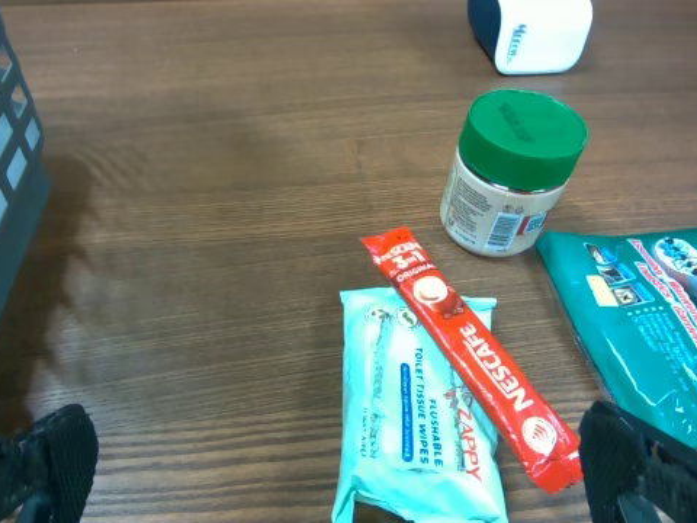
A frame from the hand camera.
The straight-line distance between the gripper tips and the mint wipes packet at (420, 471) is 11.1 cm.
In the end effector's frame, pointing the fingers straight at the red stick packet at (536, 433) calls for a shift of 8.4 cm to the right and 8.1 cm down.
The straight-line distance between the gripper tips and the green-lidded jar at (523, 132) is 21.4 cm.
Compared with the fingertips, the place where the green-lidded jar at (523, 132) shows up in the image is higher.
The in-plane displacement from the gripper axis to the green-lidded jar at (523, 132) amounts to 9.9 cm to the right and 2.3 cm up.
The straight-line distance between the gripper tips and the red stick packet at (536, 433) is 14.0 cm.
